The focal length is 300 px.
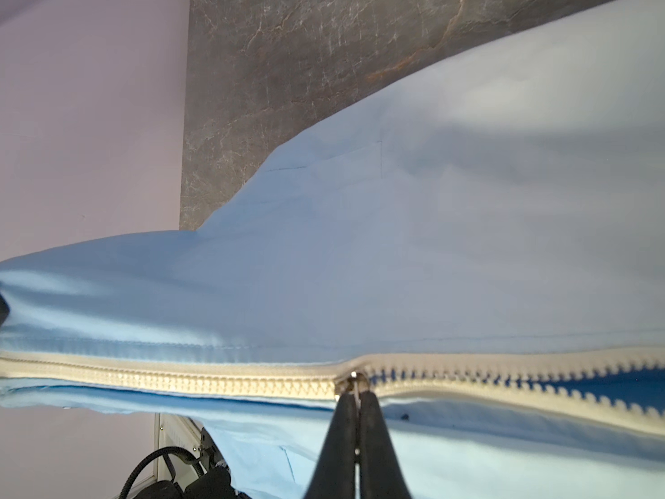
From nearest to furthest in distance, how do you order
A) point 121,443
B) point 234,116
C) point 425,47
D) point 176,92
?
point 425,47 → point 234,116 → point 176,92 → point 121,443

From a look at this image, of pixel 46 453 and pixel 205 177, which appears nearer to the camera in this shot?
pixel 205 177

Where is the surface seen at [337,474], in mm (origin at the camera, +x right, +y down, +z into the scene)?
(1, 42, 62)

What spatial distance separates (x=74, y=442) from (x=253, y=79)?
2.311 feet

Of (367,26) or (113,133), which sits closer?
(367,26)

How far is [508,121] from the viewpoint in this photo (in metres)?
0.153

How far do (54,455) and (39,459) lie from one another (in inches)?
0.75

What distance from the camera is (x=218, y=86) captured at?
0.464 metres

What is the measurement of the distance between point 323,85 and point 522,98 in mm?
228

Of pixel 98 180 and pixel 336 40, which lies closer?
pixel 336 40

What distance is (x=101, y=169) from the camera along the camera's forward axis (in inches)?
21.48

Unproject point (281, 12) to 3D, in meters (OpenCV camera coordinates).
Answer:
(-0.061, -0.269, 0.360)

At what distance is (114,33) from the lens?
0.503 metres

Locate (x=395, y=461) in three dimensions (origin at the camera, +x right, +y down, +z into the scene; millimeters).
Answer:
(14, 44, 68)

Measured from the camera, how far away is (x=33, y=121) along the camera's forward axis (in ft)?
1.550

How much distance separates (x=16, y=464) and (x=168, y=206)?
472mm

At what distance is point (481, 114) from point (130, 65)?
60.3cm

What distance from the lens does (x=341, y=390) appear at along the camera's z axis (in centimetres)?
9.9

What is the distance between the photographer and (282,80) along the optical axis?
36.8cm

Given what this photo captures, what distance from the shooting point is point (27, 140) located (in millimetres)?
473

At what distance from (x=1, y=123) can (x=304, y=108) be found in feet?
1.446

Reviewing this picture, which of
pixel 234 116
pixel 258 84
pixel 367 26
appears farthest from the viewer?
pixel 234 116

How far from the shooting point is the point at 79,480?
64.8 cm
